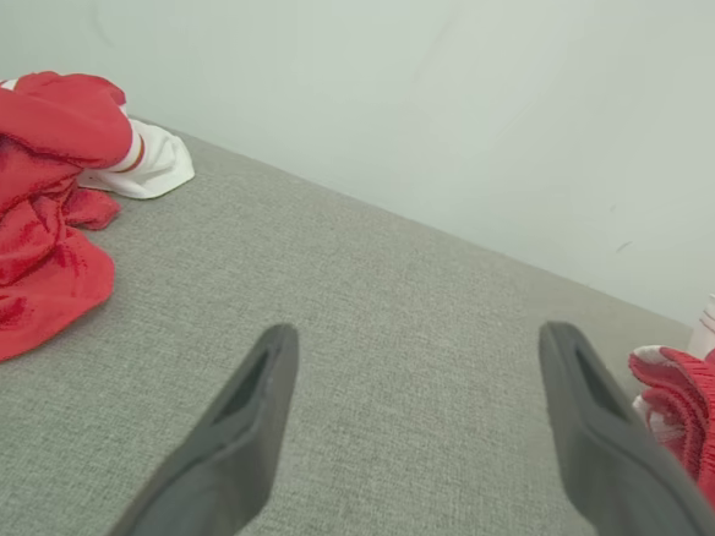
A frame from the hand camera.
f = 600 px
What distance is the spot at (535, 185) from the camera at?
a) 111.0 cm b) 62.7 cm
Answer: b
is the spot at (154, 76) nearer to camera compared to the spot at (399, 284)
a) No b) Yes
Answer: a
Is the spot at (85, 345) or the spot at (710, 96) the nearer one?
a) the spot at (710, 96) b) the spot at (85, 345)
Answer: b
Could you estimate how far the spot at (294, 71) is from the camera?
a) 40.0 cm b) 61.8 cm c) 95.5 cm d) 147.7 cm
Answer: b
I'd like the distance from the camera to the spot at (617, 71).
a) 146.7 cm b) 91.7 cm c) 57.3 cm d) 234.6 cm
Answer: c
